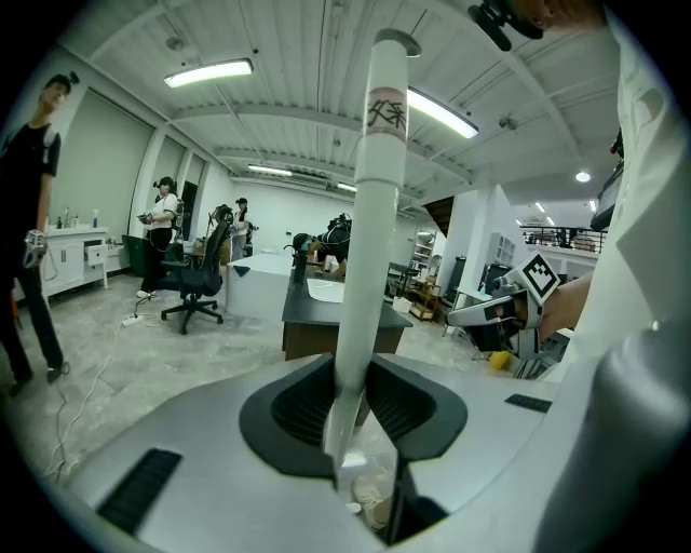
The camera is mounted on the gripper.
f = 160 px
How far does the spot at (424, 271) lie from the point of view of this shot? In feet, please. Round it.
Answer: 10ft
How far into the scene is the spot at (449, 194), counting from the camera? In feet, please. Round it.
Answer: 10ft
How far does the camera sit from the spot at (316, 199)? In feet, please. Round it.
Answer: 15ft
Work out how far the spot at (330, 133) is from the camera's viewpoint. In feet, please. Round it.
Answer: 7ft
What's the distance to the spot at (203, 221) from the camera position? In feet, please. Round it.
Answer: 11ft
How far does the spot at (408, 241) lie from the point of view of this shot? In feet, please. Round it.
Answer: 16ft
Determine the distance from the spot at (408, 241) to the spot at (424, 271). In feet, please. Round it.
Answer: 8ft
